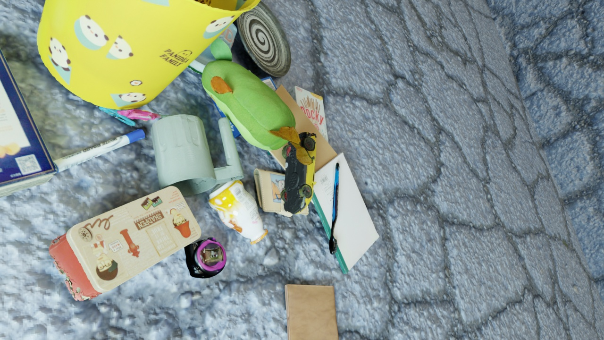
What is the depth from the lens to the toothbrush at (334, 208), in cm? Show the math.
Edge pixels: (336, 162), (333, 254)
Actual size across the line of sight ≈ 18.1 cm
Size in the image = √((336 − 333)² + (254 − 162)²) = 92 px
Focal length ≈ 430 px
Depth = focal length × actual size / size in the image = 430 × 18.1 / 92 = 84.6 cm
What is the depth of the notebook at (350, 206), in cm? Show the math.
Edge pixels: (322, 167), (361, 257)
Actual size across the line of sight ≈ 20.4 cm
Size in the image = √((361 − 322)² + (257 − 167)²) = 98 px
Depth = focal length × actual size / size in the image = 430 × 20.4 / 98 = 89.5 cm
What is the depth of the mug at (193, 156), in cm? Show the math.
Edge pixels: (154, 154), (238, 154)
Actual size across the line of sight ≈ 12.7 cm
Size in the image = 238 − 154 = 84 px
Depth = focal length × actual size / size in the image = 430 × 12.7 / 84 = 65.0 cm
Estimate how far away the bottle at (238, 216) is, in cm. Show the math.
Edge pixels: (219, 186), (260, 240)
Actual size across the line of sight ≈ 11.0 cm
Size in the image = √((260 − 219)² + (240 − 186)²) = 68 px
Depth = focal length × actual size / size in the image = 430 × 11.0 / 68 = 69.6 cm
